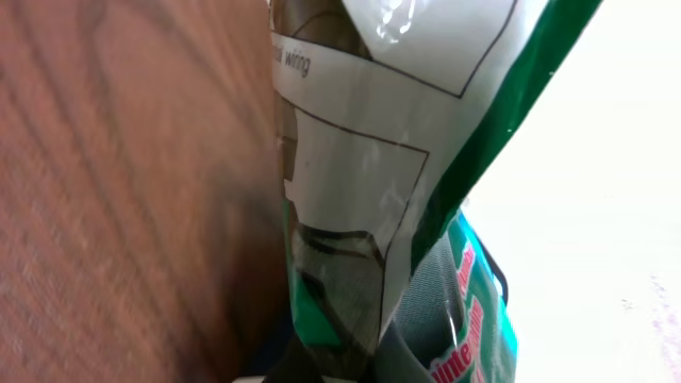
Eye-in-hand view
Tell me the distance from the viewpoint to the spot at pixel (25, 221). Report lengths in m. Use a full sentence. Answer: Along the camera's viewing axis, the spot at pixel (25, 221) is 0.126 m out.
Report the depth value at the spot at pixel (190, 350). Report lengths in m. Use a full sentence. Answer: From where the picture was taken, the spot at pixel (190, 350) is about 0.154 m away.
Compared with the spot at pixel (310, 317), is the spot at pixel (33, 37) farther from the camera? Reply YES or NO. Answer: YES
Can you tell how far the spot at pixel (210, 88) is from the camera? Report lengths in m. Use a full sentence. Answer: The depth of the spot at pixel (210, 88) is 0.192 m.
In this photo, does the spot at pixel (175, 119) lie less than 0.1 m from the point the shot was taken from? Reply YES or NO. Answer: NO
